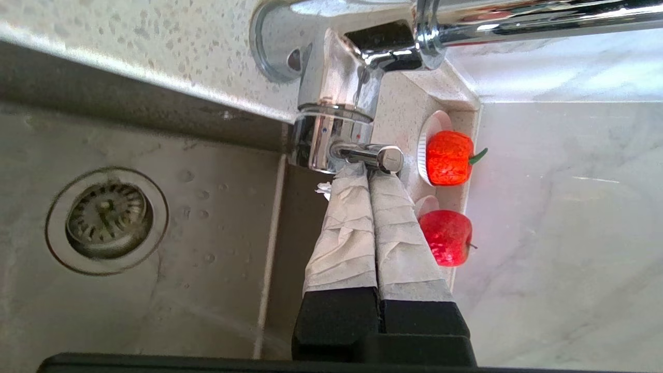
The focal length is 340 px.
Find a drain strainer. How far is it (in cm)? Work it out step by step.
Position in the image: (106, 220)
Edge pixels: (77, 179), (136, 264)
Span in the image = sqrt((136 - 77)^2 + (264 - 179)^2) = 103 px
Actual span: about 11.8 cm
Depth = focal length * actual span / span in the image = 340 * 11.8 / 103 = 39.0 cm
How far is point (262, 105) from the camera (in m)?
0.259
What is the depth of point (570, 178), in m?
0.453
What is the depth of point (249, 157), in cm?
52.5
